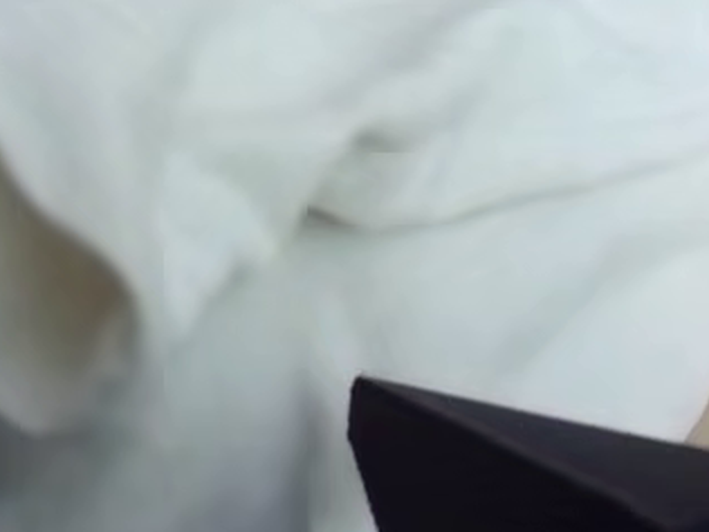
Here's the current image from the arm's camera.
Looking through the camera, point [604, 70] is about 21.0 centimeters away.
The range from the camera to point [496, 461] is 7.3 centimeters.
Point [250, 367] lies at roughly 12.4 centimeters from the camera.
distance from point [88, 19] to point [250, 367] is roughly 6.2 centimeters
